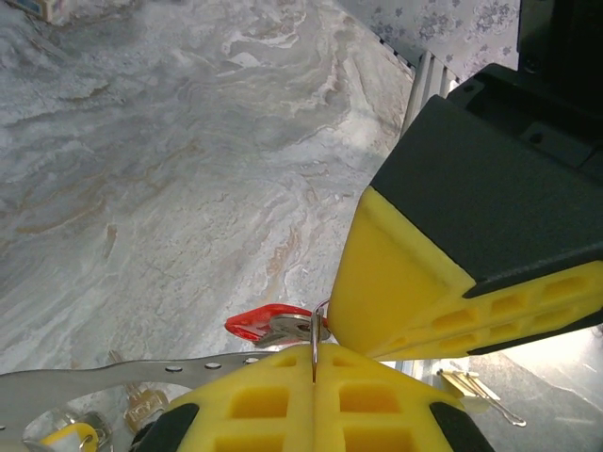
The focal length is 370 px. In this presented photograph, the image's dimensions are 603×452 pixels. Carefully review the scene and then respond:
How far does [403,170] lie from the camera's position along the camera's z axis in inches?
3.44

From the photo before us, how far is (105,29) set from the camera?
1.003ft

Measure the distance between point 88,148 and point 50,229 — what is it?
65 millimetres

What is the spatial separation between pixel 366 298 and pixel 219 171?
0.244 metres

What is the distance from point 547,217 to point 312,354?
0.182 ft

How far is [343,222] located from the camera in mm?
358

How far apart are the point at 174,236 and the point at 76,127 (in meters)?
0.104

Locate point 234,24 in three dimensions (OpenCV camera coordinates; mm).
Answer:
(-77, -216, 393)

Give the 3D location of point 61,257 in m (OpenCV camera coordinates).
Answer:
(-0.149, 0.019, 0.223)

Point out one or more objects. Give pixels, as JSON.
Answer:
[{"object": "thin ring", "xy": [313, 342]}]

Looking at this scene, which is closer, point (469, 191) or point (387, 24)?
point (469, 191)

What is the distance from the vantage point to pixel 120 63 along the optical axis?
0.985 ft

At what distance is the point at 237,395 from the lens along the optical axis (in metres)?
0.070

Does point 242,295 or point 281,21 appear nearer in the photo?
point 242,295

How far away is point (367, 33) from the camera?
54.2 centimetres

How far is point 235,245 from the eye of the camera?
0.288 meters

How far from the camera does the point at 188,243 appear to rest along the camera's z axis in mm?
269

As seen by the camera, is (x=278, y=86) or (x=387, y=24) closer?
(x=278, y=86)
